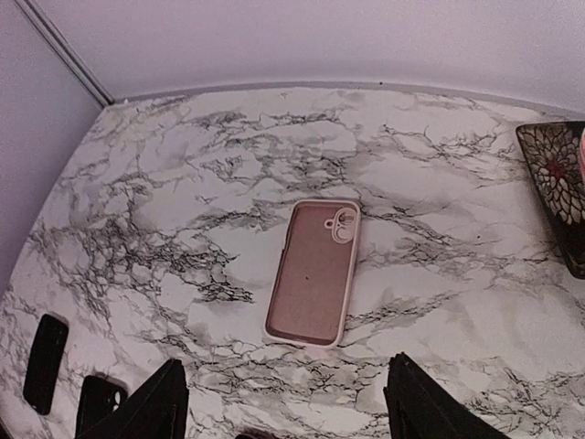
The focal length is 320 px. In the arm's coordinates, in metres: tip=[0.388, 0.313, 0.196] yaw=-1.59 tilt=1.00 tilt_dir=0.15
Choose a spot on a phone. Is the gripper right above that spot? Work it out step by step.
Phone: pixel (309, 301)
Spot straight below the gripper: (342, 378)
Error right in the picture ≈ -0.027 m
Error up in the picture ≈ 0.076 m
Picture right, in the arm's axes = (cos(yaw), sin(yaw)) = (cos(-1.59), sin(-1.59)) = (-0.019, -1.000)
Picture up, in the arm's axes = (-sin(yaw), cos(yaw)) = (1.000, -0.019)
Move = error right · picture right + error up · picture up = -0.027 · (-0.019, -1.000) + 0.076 · (1.000, -0.019) = (0.077, 0.026) m
New position = tip + move = (0.388, 0.313) + (0.077, 0.026) = (0.465, 0.339) m
Distance to move = √(0.077² + 0.026²) = 0.081 m
Lined up (within 0.02 m)? 0.081 ≥ 0.02, so no
